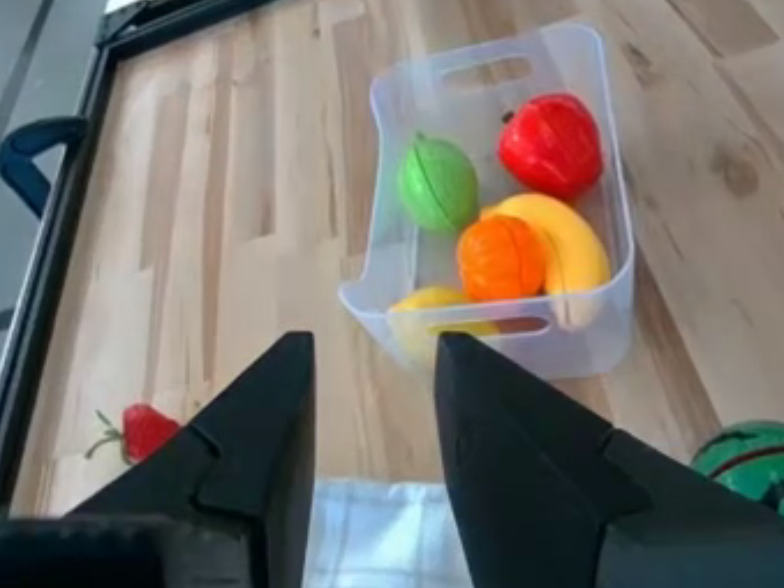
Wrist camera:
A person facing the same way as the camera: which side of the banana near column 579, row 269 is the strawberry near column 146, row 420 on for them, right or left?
Left.
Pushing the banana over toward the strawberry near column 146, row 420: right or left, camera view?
Left.
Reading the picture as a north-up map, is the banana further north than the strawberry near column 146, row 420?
Yes.
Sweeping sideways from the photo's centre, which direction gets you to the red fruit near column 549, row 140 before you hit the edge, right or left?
Right.
